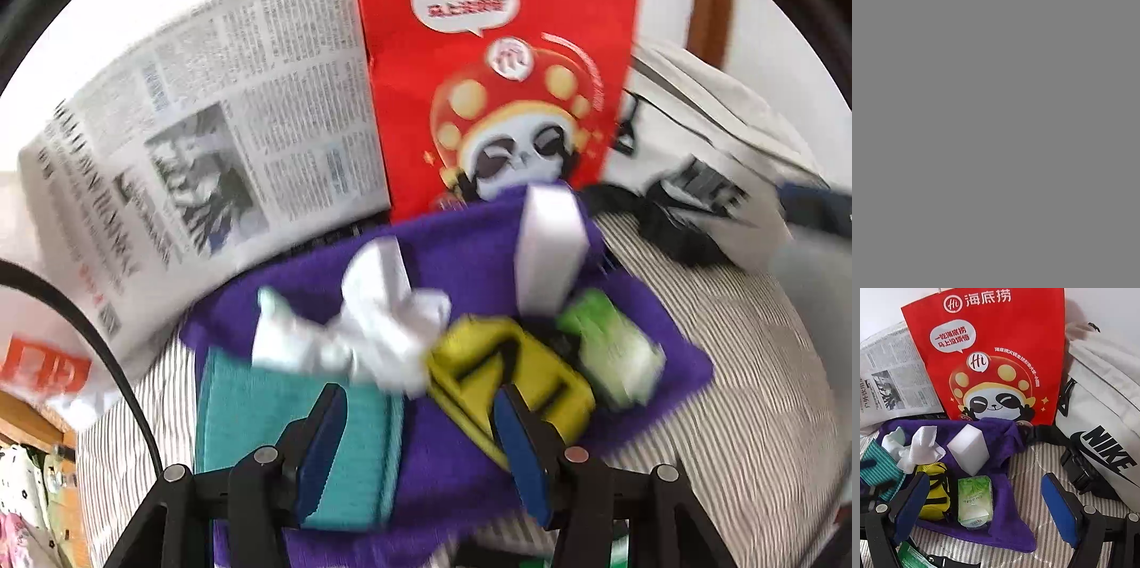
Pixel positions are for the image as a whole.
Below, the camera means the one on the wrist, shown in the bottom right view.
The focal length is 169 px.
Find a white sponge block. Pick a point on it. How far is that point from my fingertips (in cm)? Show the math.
Where the fingertips would meet: pixel (987, 475), depth: about 12.9 cm
White sponge block: pixel (969, 451), depth: about 24.5 cm
Ahead = object depth - fingertip depth = 24.5 - 12.9 = 11.6 cm
Right of the fingertips: about -2.6 cm
Down from the fingertips: about -0.4 cm
Distance = sqrt(ahead^2 + right^2 + down^2) = sqrt(11.6^2 + (-2.6)^2 + (-0.4)^2) = 11.9 cm
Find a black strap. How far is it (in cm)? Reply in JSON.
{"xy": [952, 566], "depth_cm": 19.9}
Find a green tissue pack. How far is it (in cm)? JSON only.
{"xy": [974, 498], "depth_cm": 23.8}
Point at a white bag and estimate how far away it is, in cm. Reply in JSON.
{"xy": [1128, 429], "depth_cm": 16.7}
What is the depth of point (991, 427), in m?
0.319
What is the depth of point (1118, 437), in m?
0.177
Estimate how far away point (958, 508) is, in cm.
23.6
